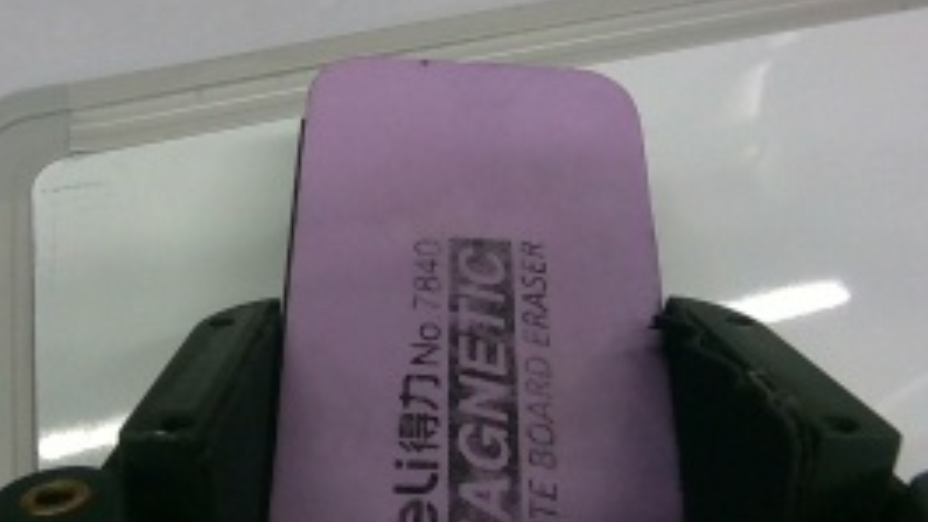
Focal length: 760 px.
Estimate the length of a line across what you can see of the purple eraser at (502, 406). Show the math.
True size ≈ 4.4 cm
Opposite edges: (281, 406), (667, 406)
Apparent size = 667 − 281 = 386 px
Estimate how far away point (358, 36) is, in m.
0.157
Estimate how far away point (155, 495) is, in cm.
6.8
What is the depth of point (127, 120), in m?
0.150
